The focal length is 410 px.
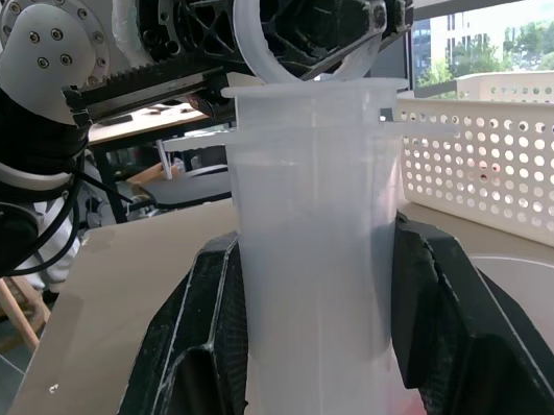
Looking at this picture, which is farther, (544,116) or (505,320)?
(544,116)

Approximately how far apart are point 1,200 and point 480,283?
0.263 metres

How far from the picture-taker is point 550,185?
0.355 m

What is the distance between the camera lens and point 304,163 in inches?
3.06

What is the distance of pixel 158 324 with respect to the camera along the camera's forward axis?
0.218 feet

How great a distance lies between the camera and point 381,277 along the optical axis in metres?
0.084

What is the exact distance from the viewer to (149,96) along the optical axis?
0.125m

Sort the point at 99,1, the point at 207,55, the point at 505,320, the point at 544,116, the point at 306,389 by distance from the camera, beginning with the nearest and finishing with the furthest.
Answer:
the point at 505,320
the point at 306,389
the point at 207,55
the point at 99,1
the point at 544,116

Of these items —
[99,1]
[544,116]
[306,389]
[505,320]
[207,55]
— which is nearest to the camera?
[505,320]

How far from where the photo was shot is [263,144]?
0.258ft

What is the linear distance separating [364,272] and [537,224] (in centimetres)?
37.1

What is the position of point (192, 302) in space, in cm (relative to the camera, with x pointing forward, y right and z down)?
(6.9, -1.4, 1.6)

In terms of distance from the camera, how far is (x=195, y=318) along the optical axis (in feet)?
0.215

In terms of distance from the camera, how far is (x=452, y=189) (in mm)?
449

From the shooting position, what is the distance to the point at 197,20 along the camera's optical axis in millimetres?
123

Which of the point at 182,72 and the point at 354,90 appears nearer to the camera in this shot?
the point at 354,90

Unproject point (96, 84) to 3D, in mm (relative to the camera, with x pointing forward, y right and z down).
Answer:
(118, -52, -35)

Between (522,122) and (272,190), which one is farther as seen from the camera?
(522,122)

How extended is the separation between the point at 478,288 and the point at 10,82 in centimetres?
23.0

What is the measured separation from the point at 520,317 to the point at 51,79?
222mm

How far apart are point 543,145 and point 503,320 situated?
0.355 m

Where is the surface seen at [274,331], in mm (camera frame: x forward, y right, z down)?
(87, 0, 26)

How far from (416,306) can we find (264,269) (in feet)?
0.101
